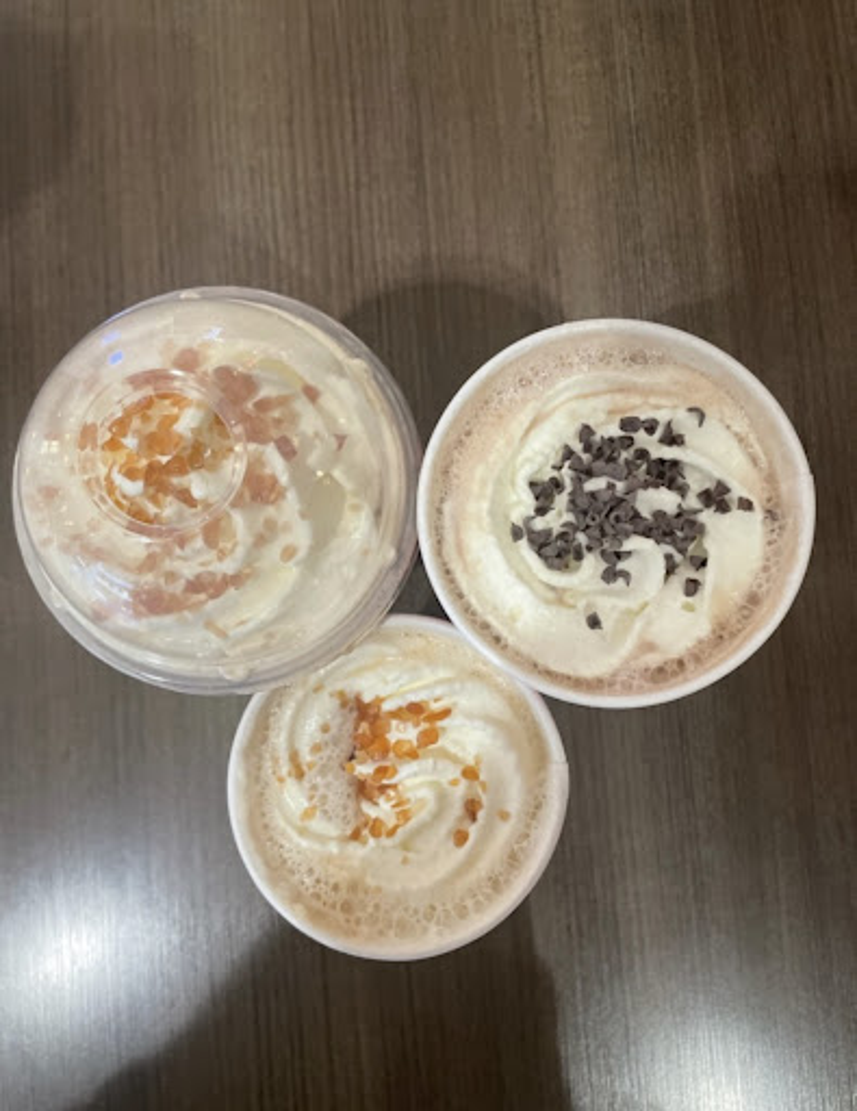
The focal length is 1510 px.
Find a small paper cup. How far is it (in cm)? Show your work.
Pixel: (404, 949)
Edge pixels: (235, 836), (565, 814)
Size in pixels = sqrt((565 - 235)^2 + (836 - 814)^2) = 331 px
Actual size: about 8.2 cm
Distance = focal length * actual size / size in pixels = 1510 * 8.2 / 331 = 37.4 cm
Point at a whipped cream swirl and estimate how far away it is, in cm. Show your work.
Pixel: (589, 571)
Edge pixels: (480, 615), (749, 430)
Size in pixels = sqrt((749 - 480)^2 + (615 - 430)^2) = 326 px
Actual size: about 7.6 cm
Distance = focal length * actual size / size in pixels = 1510 * 7.6 / 326 = 35.2 cm
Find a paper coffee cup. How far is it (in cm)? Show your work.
Pixel: (482, 402)
Edge pixels: (421, 532), (808, 467)
Size in pixels = sqrt((808 - 421)^2 + (532 - 467)^2) = 392 px
Actual size: about 9.1 cm
Distance = focal length * actual size / size in pixels = 1510 * 9.1 / 392 = 35.1 cm
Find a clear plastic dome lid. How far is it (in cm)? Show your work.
Pixel: (215, 489)
Edge pixels: (37, 584), (398, 393)
Size in pixels = sqrt((398 - 37)^2 + (584 - 393)^2) = 408 px
Actual size: about 9.4 cm
Distance = focal length * actual size / size in pixels = 1510 * 9.4 / 408 = 34.8 cm
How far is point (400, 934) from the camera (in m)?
0.378
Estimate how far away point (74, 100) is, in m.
0.405
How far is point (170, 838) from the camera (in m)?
0.398
